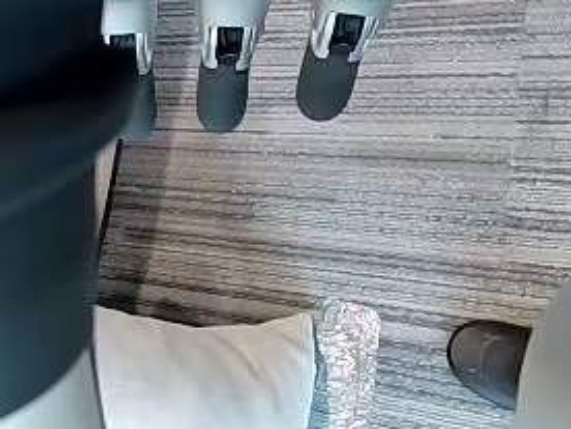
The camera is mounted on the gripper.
How far does the surface at (319, 264) lie from the point of view of this shot? -> 64.6 cm
How far does the surface at (354, 409) lie from the point of view of this shot? -> 61.8 cm
How far does the surface at (216, 170) lie from the point of view of this shot? -> 69.0 cm
How far does the surface at (168, 363) lie from the point of view of this shot? -> 46.7 cm
How far does the surface at (559, 9) lie from the point of view of this shot? -> 62.6 cm
How far does the surface at (301, 199) lie from the point of view of this shot? -> 66.0 cm
